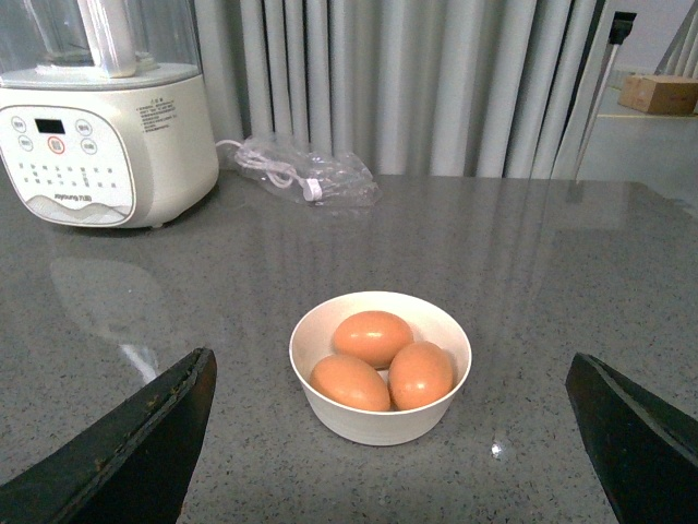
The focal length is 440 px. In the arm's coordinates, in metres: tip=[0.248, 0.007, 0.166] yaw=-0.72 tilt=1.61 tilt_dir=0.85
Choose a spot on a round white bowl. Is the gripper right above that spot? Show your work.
Round white bowl: pixel (376, 419)
Spot straight below the gripper: below the picture
Gap right in the picture ≈ 0.005 m
Gap up in the picture ≈ 0.102 m
Picture right, in the arm's axes = (cos(yaw), sin(yaw)) = (cos(-0.72), sin(-0.72)) = (0.752, -0.659)
Picture up, in the arm's axes = (-sin(yaw), cos(yaw)) = (0.659, 0.752)
Move = gap right × picture right + gap up × picture up = 0.005 × (0.752, -0.659) + 0.102 × (0.659, 0.752) = (0.071, 0.073) m
New position = tip + move = (0.248, 0.007) + (0.071, 0.073) = (0.319, 0.080) m
Distance to move = √(0.071² + 0.073²) = 0.102 m
Lined up (within 0.02 m)? 0.102 ≥ 0.02, so no
